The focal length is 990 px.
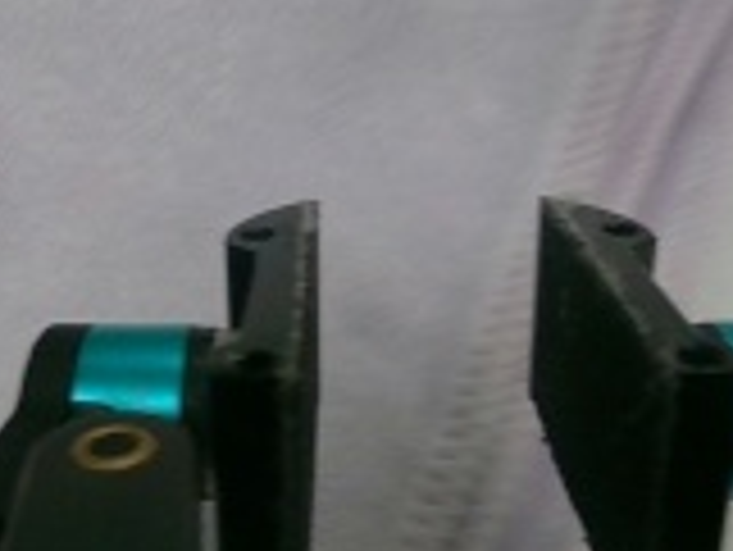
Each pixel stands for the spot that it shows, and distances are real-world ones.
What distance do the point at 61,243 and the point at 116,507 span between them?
0.111 meters

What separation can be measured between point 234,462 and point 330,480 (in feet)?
0.179

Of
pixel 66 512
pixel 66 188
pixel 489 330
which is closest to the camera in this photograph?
pixel 66 512

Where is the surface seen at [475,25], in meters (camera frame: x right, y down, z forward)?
(0.020, -0.046, 0.183)

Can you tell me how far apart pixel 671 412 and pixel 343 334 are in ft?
0.259

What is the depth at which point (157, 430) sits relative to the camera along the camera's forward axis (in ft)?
0.234

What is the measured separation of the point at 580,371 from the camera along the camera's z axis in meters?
0.092

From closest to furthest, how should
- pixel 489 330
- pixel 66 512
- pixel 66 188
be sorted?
pixel 66 512 < pixel 489 330 < pixel 66 188

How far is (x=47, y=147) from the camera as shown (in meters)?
0.176

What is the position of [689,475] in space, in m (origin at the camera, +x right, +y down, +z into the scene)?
(0.024, 0.015, 0.076)

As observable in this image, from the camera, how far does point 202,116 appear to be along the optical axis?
0.178 m

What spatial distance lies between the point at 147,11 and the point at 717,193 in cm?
11.0

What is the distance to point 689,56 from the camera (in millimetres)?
177

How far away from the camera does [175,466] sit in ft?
0.221

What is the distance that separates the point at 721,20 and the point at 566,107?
35mm

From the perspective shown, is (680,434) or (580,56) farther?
(580,56)

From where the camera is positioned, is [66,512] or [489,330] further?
[489,330]

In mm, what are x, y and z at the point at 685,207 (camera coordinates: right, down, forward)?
(51, -11, 162)

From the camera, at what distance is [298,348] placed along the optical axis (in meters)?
0.078

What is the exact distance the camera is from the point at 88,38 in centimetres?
18.7

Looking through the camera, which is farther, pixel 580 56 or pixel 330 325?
pixel 580 56

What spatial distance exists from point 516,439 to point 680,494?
0.054 meters

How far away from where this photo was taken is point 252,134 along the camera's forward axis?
0.176 metres
